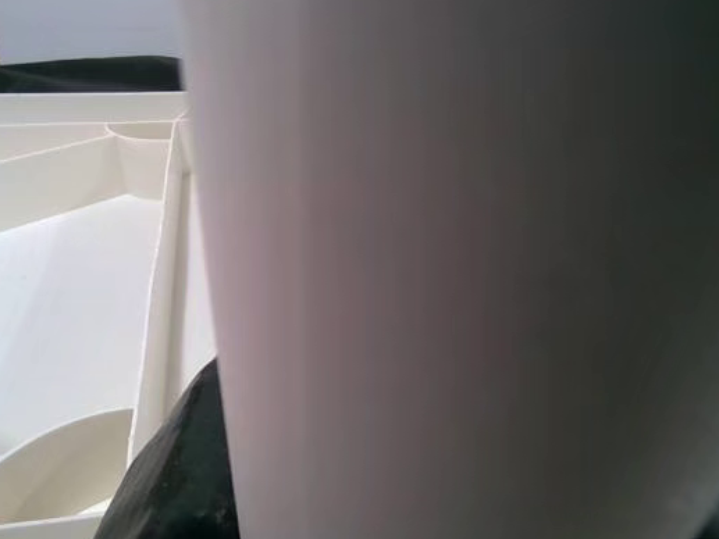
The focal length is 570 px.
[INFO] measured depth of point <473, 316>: 0.048 m
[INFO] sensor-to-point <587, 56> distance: 0.041 m
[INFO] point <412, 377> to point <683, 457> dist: 0.030 m
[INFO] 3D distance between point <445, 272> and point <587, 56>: 0.019 m
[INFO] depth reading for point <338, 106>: 0.044 m
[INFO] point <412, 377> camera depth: 0.051 m
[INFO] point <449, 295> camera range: 0.048 m
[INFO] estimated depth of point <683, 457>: 0.057 m
